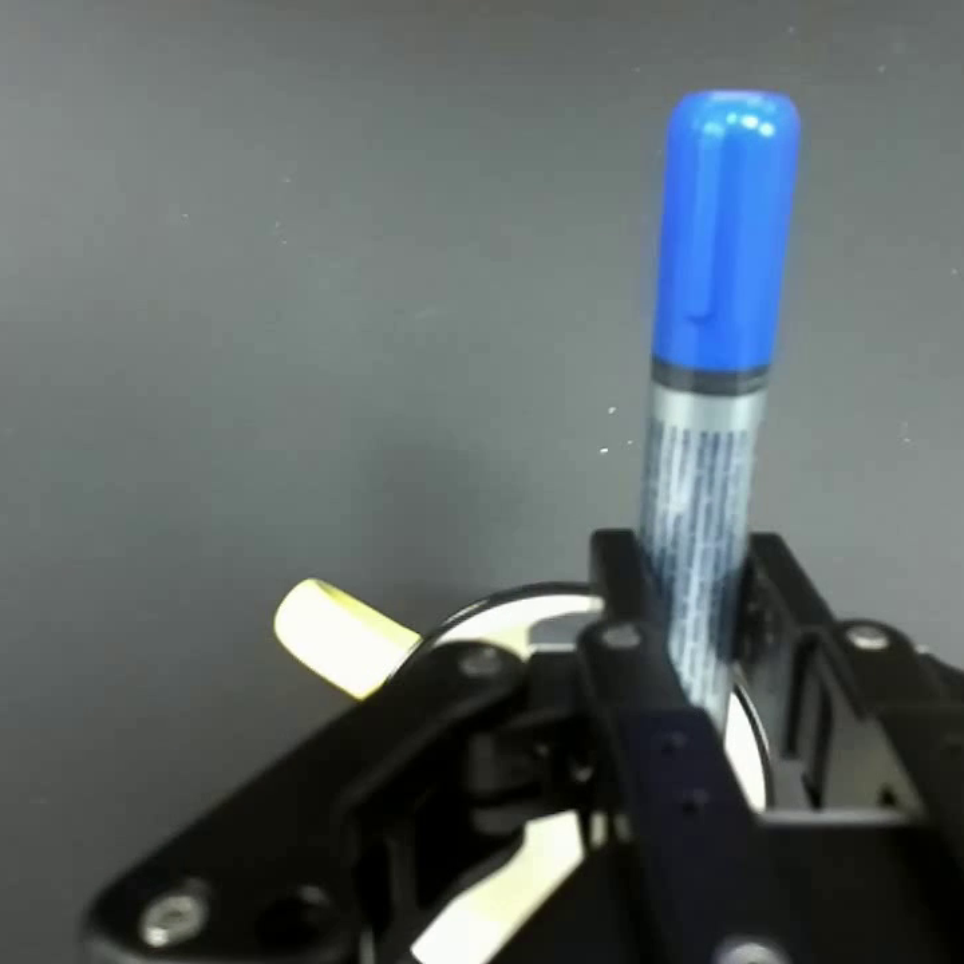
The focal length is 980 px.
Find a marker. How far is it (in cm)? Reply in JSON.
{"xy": [734, 125], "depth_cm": 12.7}
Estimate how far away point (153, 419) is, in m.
0.293
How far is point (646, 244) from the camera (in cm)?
30.9
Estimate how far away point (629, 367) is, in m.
0.306
